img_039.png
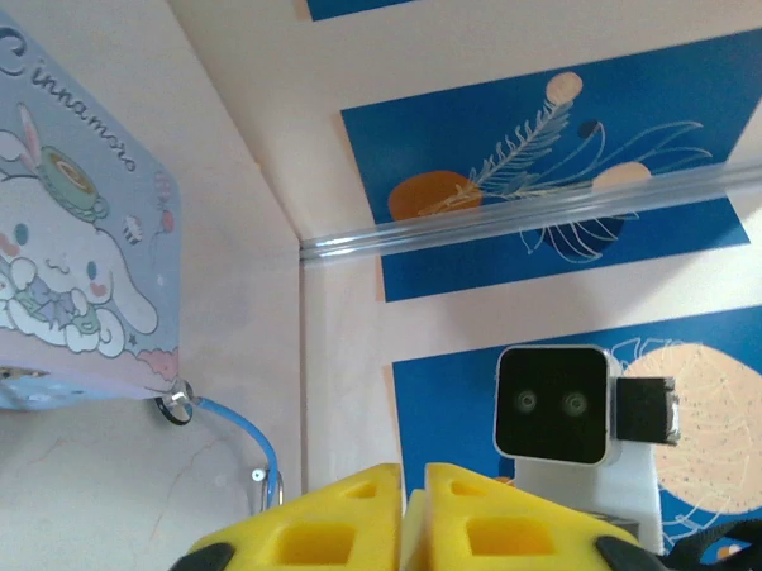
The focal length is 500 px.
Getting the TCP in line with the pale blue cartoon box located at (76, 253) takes 135 mm to the left and 4 mm up.
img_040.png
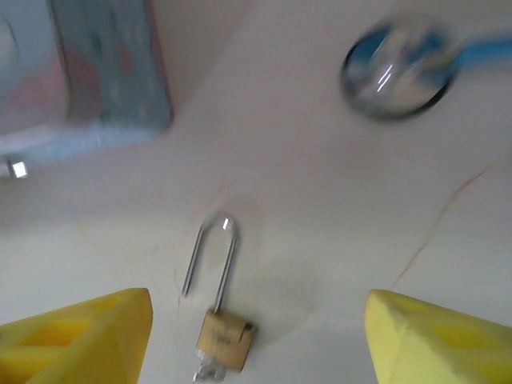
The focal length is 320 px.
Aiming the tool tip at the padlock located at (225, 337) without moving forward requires 18 mm to the left and 77 mm down.
